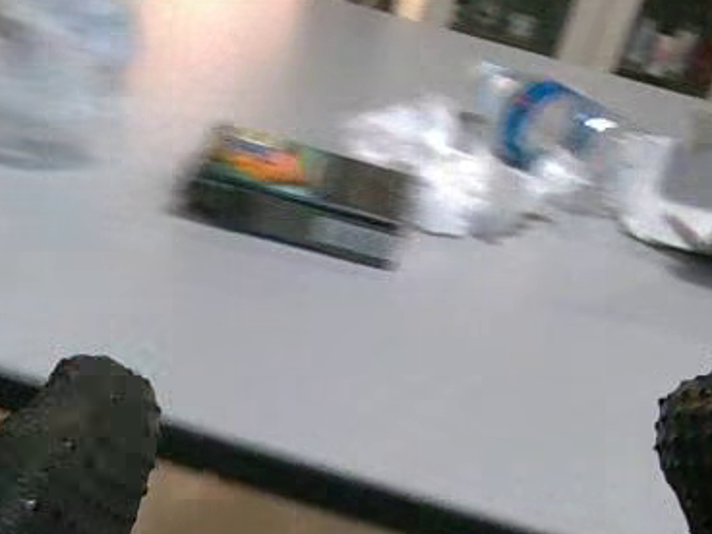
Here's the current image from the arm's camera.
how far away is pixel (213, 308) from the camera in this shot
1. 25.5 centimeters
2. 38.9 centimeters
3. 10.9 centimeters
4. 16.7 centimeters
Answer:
1.
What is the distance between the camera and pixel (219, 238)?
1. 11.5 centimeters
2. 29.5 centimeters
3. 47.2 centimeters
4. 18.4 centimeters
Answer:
2.
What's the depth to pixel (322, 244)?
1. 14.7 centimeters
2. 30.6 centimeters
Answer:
2.
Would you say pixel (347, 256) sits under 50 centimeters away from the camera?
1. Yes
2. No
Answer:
1.
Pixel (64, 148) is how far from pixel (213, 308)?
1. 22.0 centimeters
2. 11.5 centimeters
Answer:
2.
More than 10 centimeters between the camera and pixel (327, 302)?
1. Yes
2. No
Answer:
1.
